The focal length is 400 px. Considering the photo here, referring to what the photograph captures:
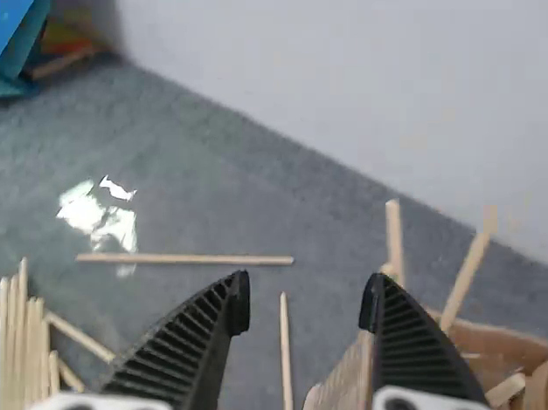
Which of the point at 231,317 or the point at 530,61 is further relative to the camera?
the point at 530,61

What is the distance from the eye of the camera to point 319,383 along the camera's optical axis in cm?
31.1

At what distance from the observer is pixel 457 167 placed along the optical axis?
0.394 metres

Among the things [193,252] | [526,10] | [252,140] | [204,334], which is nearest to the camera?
[204,334]

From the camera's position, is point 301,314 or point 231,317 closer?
point 231,317

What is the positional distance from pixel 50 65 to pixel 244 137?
0.869ft

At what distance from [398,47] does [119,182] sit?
0.969 feet

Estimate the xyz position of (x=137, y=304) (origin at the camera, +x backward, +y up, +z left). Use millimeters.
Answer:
(-330, -82, 113)

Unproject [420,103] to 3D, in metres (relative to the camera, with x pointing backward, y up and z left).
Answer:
(-0.373, 0.095, -0.137)

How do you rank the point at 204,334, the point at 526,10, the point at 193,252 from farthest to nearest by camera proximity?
the point at 193,252
the point at 526,10
the point at 204,334

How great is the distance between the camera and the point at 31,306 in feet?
1.033

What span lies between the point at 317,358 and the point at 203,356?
0.254 metres

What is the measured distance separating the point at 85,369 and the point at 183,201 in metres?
0.168

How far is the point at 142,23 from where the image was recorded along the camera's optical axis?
488mm

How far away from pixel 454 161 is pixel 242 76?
249 millimetres

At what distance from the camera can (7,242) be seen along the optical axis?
0.348 metres

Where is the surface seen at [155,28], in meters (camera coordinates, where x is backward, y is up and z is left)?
(-0.484, 0.217, 0.145)

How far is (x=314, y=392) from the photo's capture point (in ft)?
0.979

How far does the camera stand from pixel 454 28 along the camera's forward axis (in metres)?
0.321

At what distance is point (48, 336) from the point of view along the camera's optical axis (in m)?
0.305

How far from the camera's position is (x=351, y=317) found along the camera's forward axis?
1.136ft

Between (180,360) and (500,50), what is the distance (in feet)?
1.110

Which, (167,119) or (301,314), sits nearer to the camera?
(301,314)
